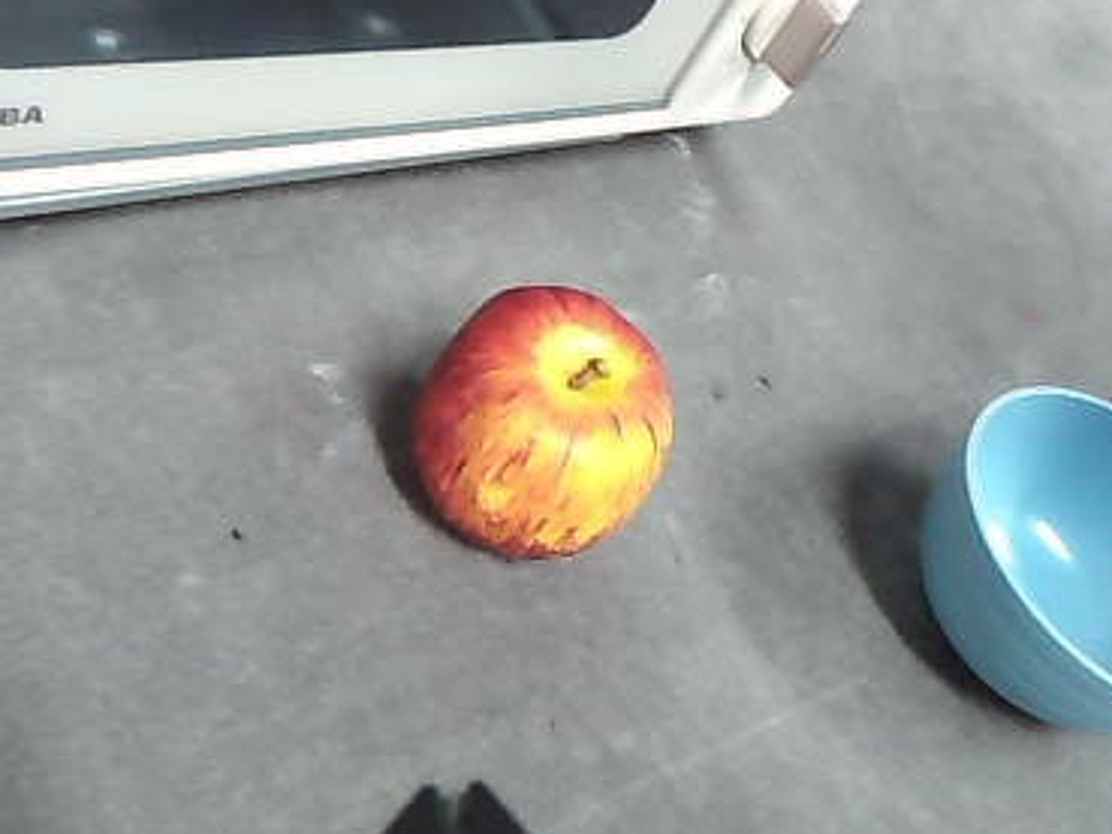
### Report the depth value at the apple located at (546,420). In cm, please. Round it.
37 centimetres.

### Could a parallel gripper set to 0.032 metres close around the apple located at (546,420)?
No.

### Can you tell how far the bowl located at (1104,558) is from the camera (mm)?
490 millimetres.

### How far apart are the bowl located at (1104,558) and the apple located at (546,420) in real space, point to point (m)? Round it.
0.24 metres.

